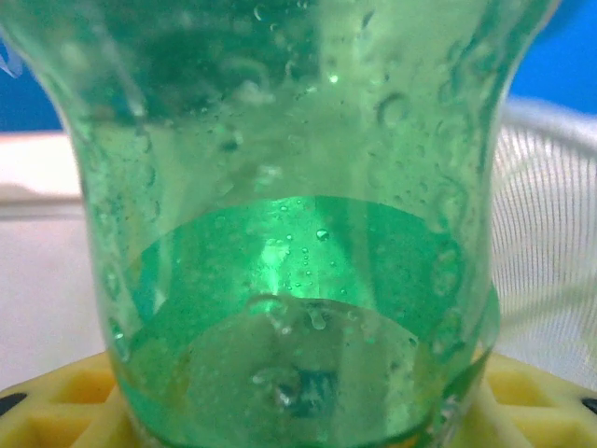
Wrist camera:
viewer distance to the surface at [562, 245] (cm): 21
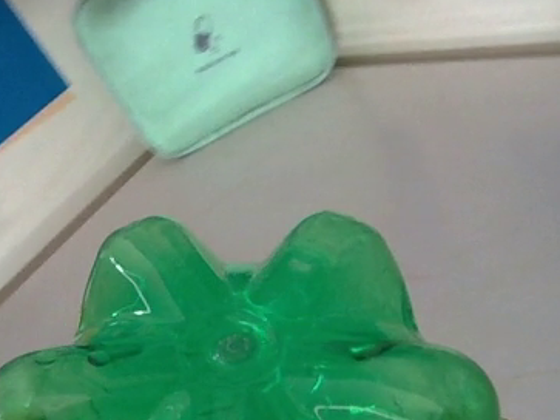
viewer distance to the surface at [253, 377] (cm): 6
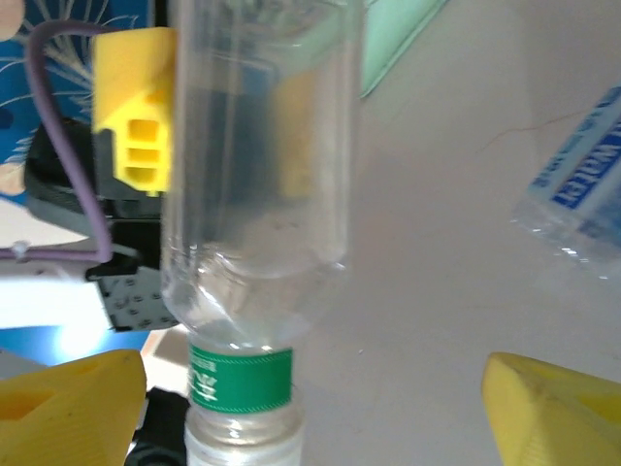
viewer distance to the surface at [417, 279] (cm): 36
